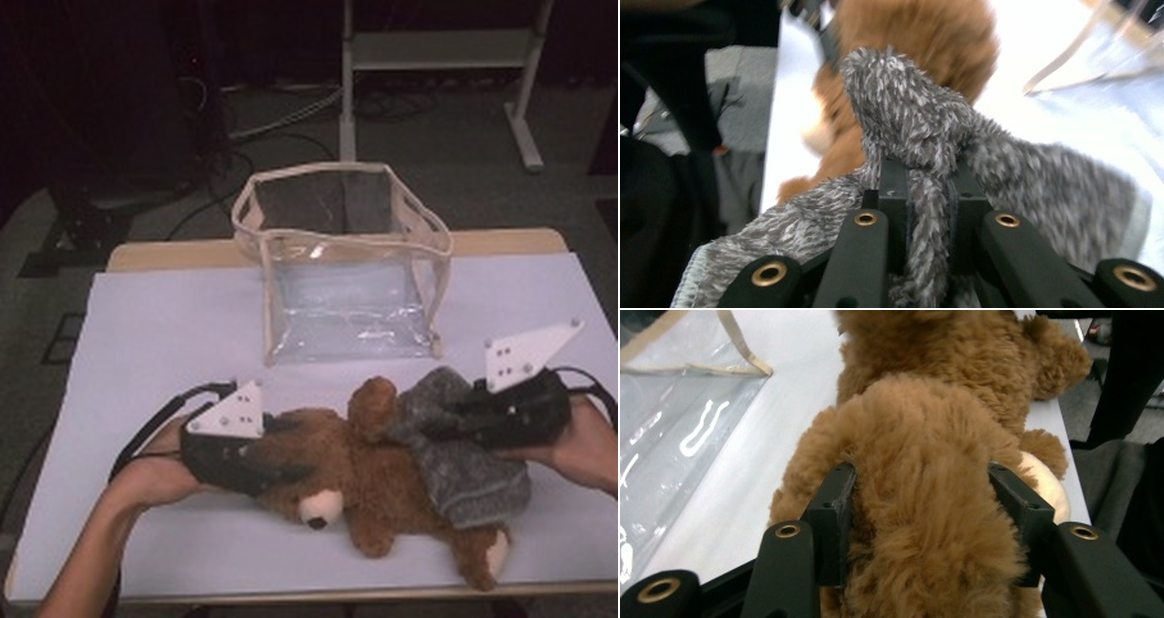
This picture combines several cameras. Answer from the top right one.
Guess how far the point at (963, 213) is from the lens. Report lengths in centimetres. ~7.4 centimetres
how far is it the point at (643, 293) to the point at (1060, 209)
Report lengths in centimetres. ~34.9 centimetres
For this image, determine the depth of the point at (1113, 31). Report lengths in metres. ~0.422 metres
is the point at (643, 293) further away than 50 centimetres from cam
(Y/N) N
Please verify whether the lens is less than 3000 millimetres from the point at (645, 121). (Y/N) Y
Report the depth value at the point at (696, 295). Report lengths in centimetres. ~6.7 centimetres
